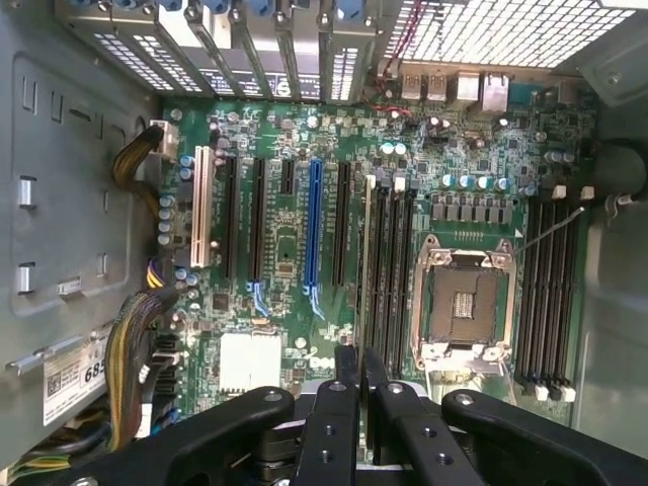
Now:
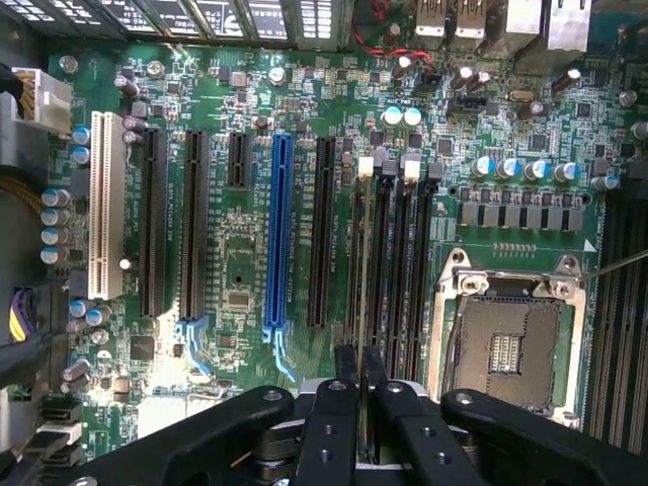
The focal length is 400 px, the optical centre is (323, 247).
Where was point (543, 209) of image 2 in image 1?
[486, 208]
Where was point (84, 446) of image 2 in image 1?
[181, 368]
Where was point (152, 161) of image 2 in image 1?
[232, 177]
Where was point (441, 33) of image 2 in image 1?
[418, 97]
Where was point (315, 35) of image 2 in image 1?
[338, 96]
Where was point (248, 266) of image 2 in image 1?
[292, 247]
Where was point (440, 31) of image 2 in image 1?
[417, 96]
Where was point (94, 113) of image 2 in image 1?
[197, 147]
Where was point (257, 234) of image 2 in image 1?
[298, 225]
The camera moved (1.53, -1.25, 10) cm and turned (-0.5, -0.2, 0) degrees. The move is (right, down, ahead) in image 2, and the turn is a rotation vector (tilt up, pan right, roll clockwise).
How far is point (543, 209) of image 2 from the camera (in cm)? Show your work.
Match in image 1: (486, 208)
Lens distortion: small
Corrected for the turn = (486, 208) rotated by (0.5, 0.2, 0) degrees = (488, 204)
Disparity in x = 488 − 543 = -55 px
Pixels from centre = 488 − 323 = 165 px
Depth = (focal length × move right − pixels from centre × move ahead) / disparity = (400 × 1.53 − 165 × 10) / (-55) = (612 − 1650) / (-55) = -1038 / (-55) = 18.9 cm
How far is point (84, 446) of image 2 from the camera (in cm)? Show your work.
Match in image 1: (181, 368)
Lens distortion: small
Corrected for the turn = (181, 368) rotated by (0.5, 0.2, 0) degrees = (183, 364)
Disparity in x = 183 − 84 = 99 px
Pixels from centre = 183 − 323 = -140 px
Depth = (focal length × move right − pixels from centre × move ahead) / disparity = (400 × 1.53 − (-140) × 10) / 99 = (612 − (-1400)) / 99 = 2012 / 99 = 20.3 cm
